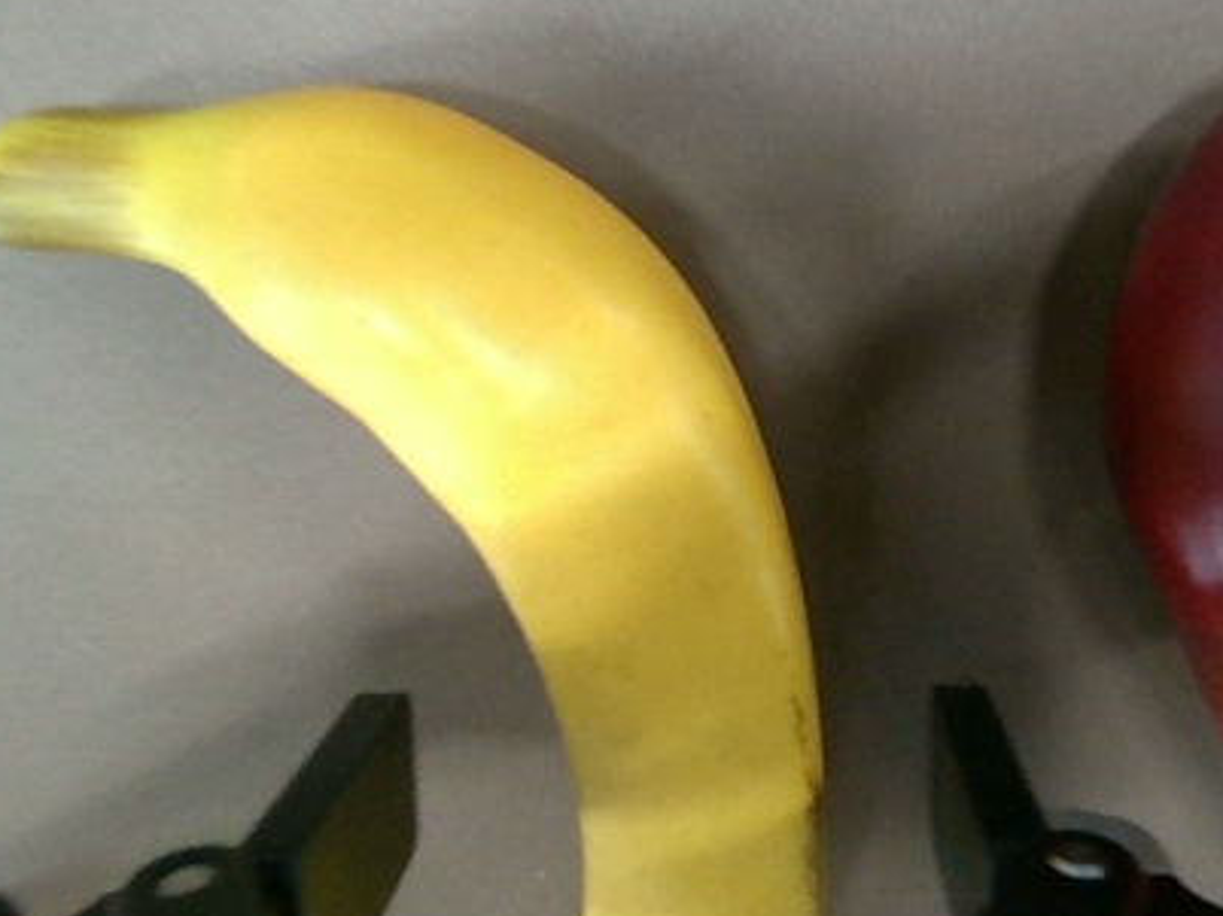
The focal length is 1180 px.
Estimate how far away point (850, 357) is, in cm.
16.1
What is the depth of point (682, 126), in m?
0.152
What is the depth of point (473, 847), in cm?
17.7
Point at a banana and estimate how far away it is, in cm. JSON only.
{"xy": [430, 272], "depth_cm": 13.0}
